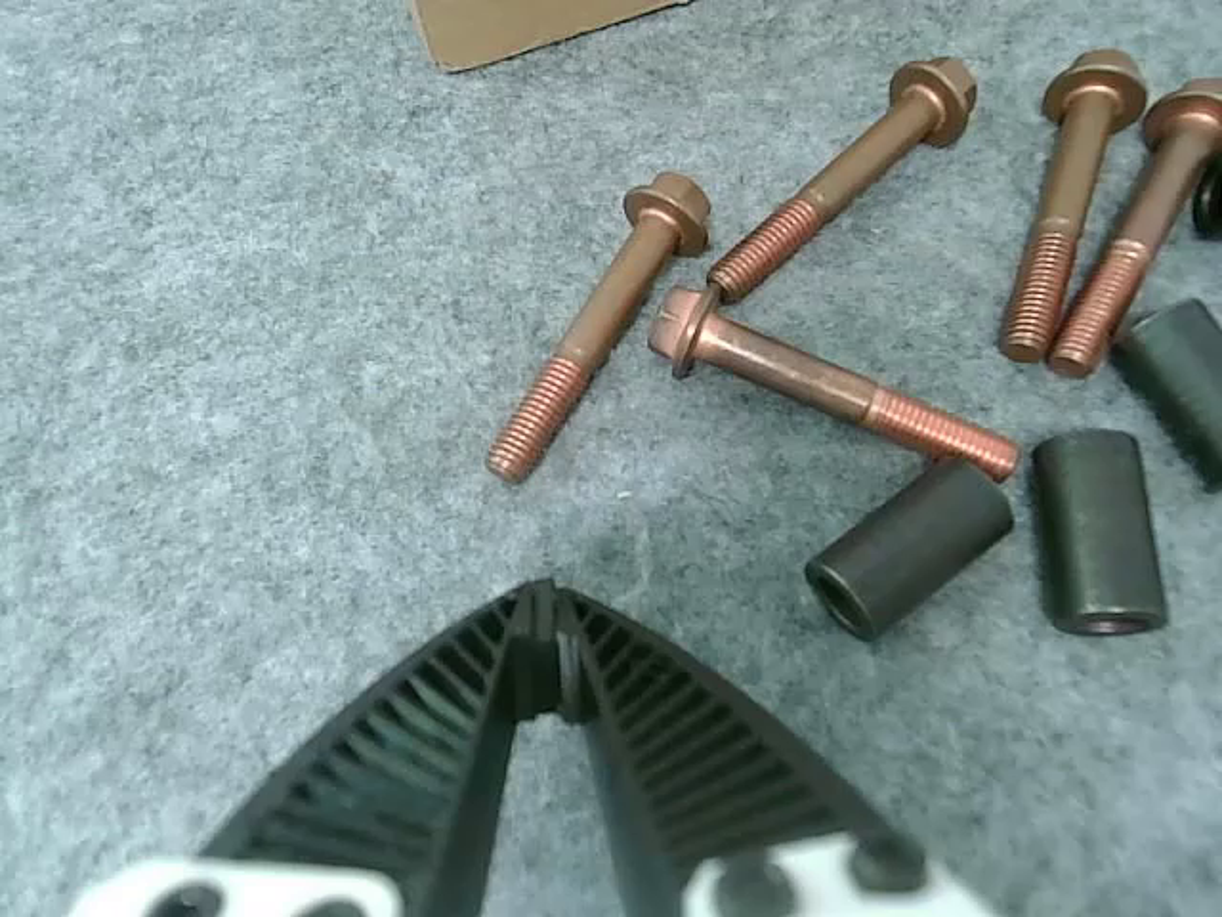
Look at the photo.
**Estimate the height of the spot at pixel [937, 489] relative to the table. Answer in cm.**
1.5

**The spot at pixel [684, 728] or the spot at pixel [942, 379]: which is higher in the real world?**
spot at pixel [684, 728]

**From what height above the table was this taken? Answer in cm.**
16.3

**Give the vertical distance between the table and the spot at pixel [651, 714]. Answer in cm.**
5.9

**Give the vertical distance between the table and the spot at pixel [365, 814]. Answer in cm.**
7.5

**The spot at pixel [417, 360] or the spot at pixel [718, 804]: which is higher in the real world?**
spot at pixel [718, 804]

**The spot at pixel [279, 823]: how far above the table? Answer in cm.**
7.7

